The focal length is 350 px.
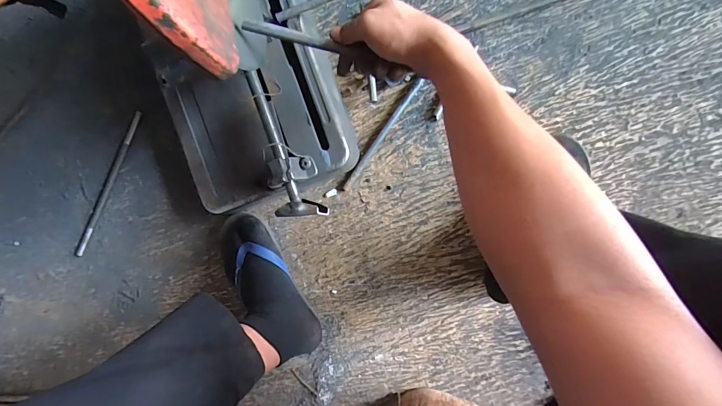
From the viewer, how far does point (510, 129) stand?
0.249 m

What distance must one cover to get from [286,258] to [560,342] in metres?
0.486

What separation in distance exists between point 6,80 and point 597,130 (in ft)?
3.438

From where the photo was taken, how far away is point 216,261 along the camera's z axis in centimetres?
63.8

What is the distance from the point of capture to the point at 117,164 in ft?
2.149

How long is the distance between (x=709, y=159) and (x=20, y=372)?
128.5cm

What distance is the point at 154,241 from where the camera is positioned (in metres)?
0.658

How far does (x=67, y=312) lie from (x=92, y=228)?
17.7cm

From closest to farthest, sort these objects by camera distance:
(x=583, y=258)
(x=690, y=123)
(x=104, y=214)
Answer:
(x=583, y=258) < (x=690, y=123) < (x=104, y=214)

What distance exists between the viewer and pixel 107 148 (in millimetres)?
653

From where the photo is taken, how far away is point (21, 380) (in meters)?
0.731

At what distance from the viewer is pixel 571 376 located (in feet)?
0.641

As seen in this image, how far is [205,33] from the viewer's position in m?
0.239

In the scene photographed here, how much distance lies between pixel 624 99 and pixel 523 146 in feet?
1.299

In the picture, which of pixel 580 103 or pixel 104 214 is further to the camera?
pixel 104 214

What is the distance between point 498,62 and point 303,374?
61.4 cm

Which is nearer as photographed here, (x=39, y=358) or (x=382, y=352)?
(x=382, y=352)

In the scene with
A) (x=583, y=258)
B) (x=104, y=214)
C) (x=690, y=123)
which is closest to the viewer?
(x=583, y=258)

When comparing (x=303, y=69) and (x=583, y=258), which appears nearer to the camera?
(x=583, y=258)

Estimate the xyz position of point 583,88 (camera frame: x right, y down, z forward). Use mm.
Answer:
(328, -168, 519)

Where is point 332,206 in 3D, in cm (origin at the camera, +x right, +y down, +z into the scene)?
(-4.8, 0.7, 60.1)

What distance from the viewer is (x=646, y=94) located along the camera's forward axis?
50.4cm

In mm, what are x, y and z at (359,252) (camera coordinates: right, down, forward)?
(-3, 85, 600)
